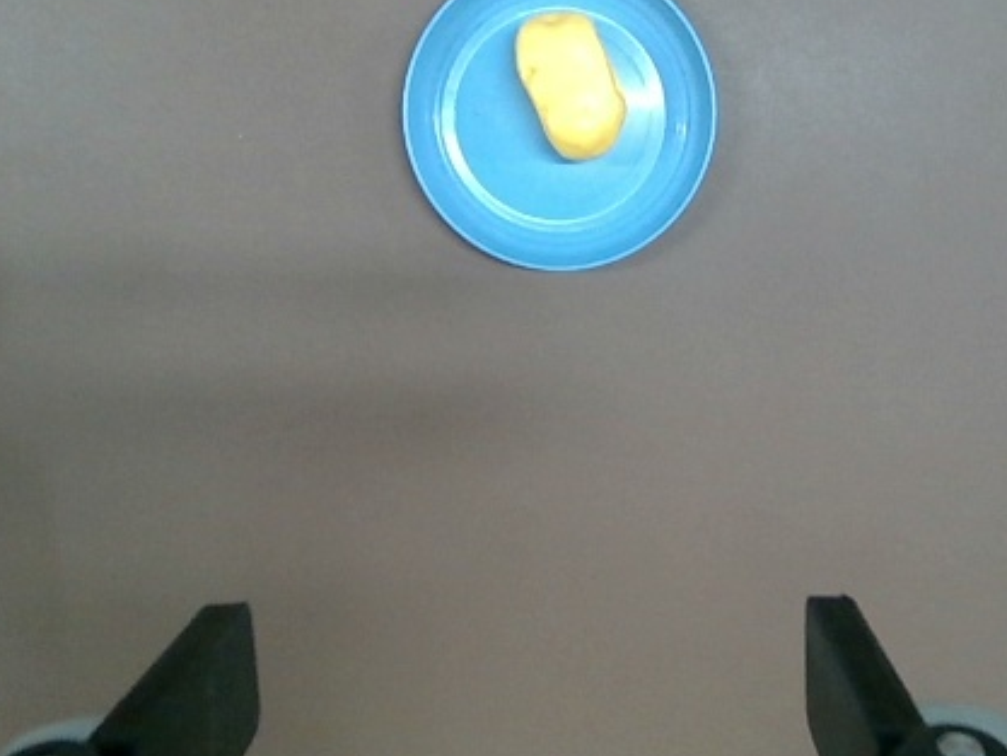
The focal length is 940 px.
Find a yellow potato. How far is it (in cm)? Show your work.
Position in the image: (563, 64)
Opposite edges: (542, 16), (600, 154)
Apparent span = √((600 - 542)² + (154 - 16)²) = 150 px
Real span ≈ 9.3 cm
Depth = focal length × real span / apparent span = 940 × 9.3 / 150 = 58.3 cm
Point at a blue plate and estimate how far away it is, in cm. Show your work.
Position in the image: (542, 211)
Opposite edges: (404, 112), (716, 112)
Apparent span = 716 - 404 = 312 px
Real span ≈ 20.0 cm
Depth = focal length × real span / apparent span = 940 × 20.0 / 312 = 60.3 cm
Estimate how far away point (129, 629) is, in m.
0.643
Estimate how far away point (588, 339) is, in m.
0.631
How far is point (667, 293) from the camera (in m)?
0.629
